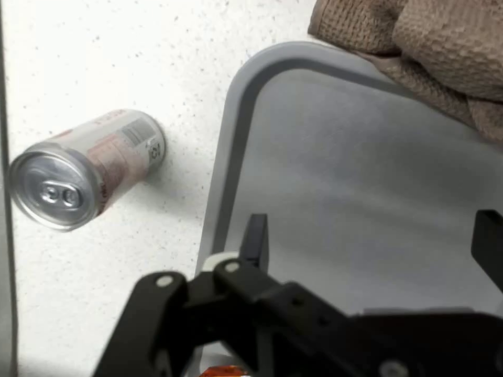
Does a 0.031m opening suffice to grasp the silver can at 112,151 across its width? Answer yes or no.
No
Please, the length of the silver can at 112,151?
It comes to about 11.4cm.
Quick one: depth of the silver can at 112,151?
Its depth is about 25.0cm.
